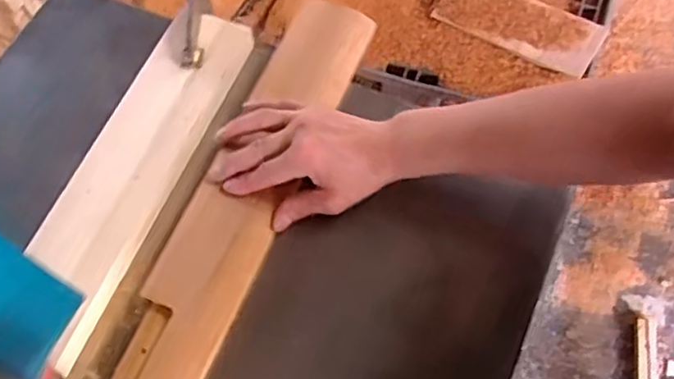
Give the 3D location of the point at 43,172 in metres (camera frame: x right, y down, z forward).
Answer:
(-0.299, -0.017, 0.628)

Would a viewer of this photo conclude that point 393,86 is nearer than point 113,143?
No

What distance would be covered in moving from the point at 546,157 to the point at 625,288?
3.624 feet

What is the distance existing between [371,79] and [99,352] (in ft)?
3.811

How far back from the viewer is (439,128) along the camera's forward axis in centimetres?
52.3

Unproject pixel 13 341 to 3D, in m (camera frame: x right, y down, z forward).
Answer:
(-0.130, 0.061, 0.245)

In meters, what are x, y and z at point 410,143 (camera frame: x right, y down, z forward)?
(0.062, -0.039, 0.531)

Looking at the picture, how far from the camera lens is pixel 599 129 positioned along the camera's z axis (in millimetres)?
468

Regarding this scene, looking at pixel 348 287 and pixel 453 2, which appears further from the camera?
pixel 453 2

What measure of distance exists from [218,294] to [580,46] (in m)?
1.307

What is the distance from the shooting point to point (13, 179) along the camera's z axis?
0.635 m

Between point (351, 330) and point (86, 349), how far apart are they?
0.228m

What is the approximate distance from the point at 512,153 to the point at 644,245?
1.158m

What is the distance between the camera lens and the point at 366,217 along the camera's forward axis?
55.9 centimetres

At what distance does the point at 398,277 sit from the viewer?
21.62 inches

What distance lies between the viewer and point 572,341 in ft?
4.607

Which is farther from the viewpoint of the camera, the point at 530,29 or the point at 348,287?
the point at 530,29

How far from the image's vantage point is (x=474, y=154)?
0.519m

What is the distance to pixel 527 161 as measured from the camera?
0.505m

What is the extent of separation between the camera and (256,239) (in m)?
0.548

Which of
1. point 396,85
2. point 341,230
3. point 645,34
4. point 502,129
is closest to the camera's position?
point 502,129

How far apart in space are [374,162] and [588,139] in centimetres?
16.8

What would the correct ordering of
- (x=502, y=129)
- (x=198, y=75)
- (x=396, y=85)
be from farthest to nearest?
(x=396, y=85), (x=198, y=75), (x=502, y=129)
